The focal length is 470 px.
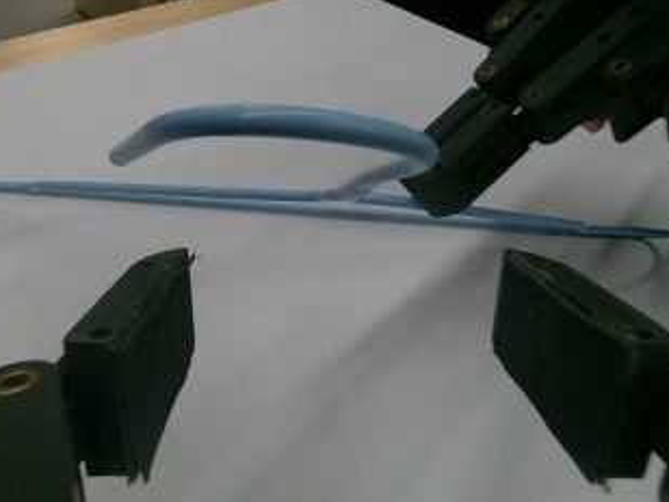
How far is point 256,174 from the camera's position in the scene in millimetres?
273

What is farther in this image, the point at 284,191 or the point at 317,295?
the point at 284,191

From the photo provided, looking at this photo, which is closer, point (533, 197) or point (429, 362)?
point (429, 362)

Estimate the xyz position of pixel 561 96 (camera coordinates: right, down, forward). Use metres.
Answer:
(0.069, -0.047, 0.148)

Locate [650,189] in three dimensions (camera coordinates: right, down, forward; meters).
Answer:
(0.203, -0.040, 0.320)

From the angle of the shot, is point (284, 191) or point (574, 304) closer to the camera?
point (574, 304)

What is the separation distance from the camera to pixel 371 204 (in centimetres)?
26.9

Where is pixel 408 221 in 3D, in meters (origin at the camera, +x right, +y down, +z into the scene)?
(0.040, -0.016, 0.264)

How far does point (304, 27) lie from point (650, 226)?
12.34 inches

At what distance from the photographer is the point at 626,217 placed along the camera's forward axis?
0.966 ft

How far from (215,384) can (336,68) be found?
28.4 centimetres

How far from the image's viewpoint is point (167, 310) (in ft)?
0.274

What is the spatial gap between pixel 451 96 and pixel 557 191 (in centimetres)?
11.7

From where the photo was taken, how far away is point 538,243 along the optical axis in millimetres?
268

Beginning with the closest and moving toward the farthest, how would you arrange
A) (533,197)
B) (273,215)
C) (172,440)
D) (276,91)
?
1. (172,440)
2. (273,215)
3. (533,197)
4. (276,91)

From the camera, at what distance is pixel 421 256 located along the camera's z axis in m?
0.247

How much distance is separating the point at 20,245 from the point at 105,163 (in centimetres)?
7.0

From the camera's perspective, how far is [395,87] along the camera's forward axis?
14.48 inches

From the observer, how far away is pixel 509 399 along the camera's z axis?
19.7 cm

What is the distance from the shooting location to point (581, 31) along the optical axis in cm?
16.6

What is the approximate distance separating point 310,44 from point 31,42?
0.237m

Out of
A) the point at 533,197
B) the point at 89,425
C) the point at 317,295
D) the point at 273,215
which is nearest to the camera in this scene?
the point at 89,425

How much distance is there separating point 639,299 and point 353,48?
0.945 feet
